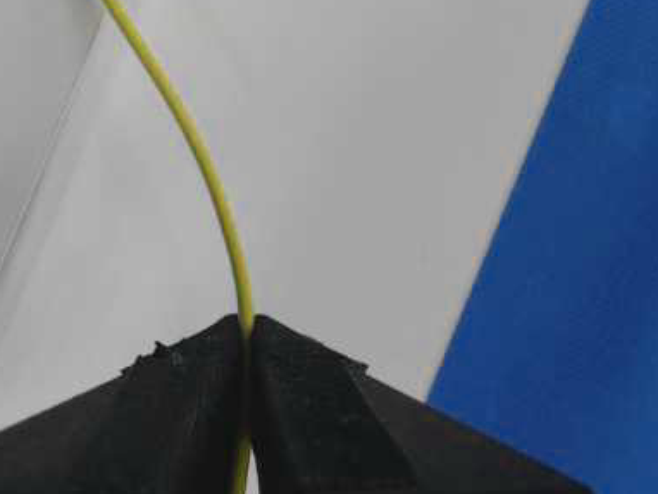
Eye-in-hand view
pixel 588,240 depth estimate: 0.24m
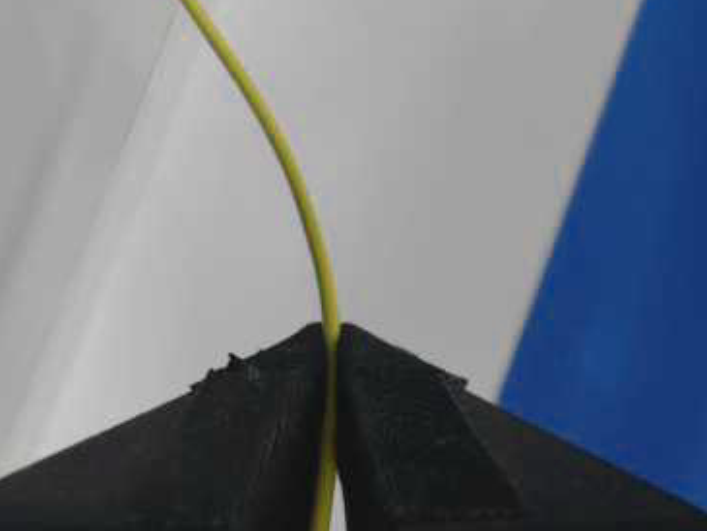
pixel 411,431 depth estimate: 0.11m
